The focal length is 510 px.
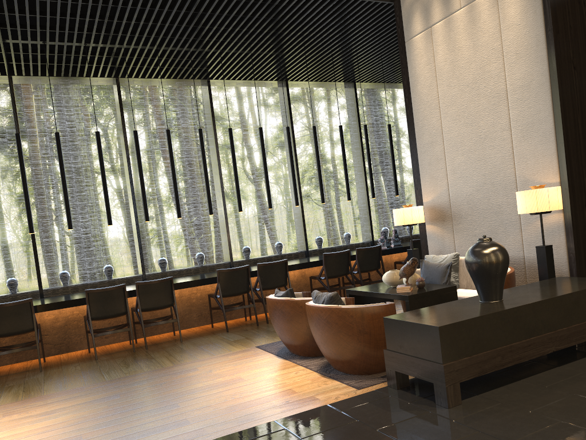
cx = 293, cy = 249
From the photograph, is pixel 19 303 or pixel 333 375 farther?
pixel 19 303

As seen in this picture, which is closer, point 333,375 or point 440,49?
point 333,375

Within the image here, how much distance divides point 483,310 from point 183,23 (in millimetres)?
5061

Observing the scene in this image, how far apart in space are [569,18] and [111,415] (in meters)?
5.28

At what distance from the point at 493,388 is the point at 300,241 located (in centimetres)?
627

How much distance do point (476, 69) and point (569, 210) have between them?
6.04ft

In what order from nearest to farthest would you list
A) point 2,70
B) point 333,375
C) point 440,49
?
point 333,375 < point 440,49 < point 2,70

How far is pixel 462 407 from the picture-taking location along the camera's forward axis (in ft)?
10.3

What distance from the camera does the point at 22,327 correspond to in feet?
18.6

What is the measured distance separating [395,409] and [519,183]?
3031 millimetres

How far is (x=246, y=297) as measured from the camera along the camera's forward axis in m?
7.63

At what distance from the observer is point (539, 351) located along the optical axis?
3523 millimetres

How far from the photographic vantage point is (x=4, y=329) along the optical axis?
559cm

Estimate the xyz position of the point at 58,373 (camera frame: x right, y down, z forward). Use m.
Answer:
(-2.52, 1.33, 5.44)

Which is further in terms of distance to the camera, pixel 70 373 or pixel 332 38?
pixel 332 38

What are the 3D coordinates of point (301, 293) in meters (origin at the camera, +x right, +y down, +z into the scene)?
(0.09, 0.45, 5.36)

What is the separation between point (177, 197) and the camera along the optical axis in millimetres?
7215

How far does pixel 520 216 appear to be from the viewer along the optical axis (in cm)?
520

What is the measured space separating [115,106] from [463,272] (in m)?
5.88

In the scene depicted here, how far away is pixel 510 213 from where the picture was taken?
5.29 meters

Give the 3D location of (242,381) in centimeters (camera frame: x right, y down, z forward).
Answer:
(-43, 112, 432)

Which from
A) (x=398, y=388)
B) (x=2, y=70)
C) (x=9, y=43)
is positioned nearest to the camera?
(x=398, y=388)

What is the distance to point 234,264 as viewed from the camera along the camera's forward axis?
29.2ft
